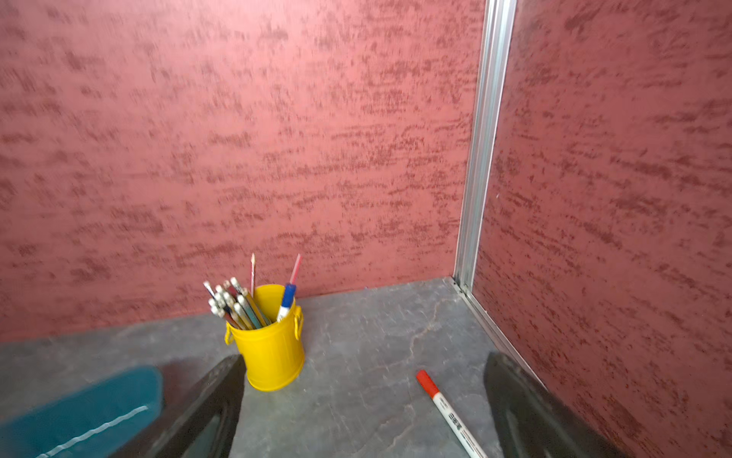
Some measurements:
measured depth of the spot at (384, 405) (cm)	36.4
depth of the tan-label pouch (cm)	Tan-label pouch not found
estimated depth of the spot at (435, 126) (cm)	49.0
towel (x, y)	Towel not visible
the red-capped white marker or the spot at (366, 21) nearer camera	red-capped white marker
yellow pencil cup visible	Yes
